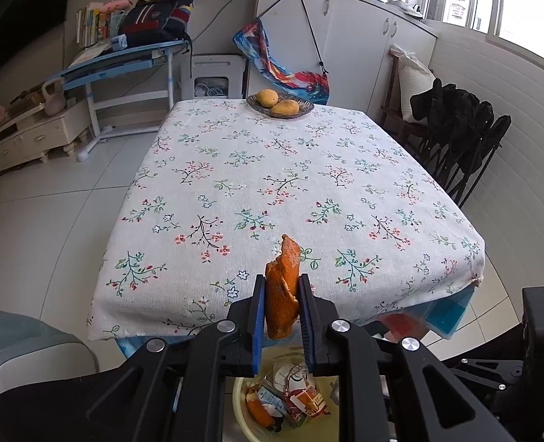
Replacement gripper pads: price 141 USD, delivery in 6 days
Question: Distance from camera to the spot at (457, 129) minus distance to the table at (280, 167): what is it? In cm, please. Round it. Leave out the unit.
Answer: 40

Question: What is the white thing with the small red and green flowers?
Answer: A tablecloth

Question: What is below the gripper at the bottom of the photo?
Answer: It's a round container with assorted wrappers and scraps in it.

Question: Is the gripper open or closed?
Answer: The gripper is closed around an orange object.

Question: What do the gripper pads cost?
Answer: 141 USD

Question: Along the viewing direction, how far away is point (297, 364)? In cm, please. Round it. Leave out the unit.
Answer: 42

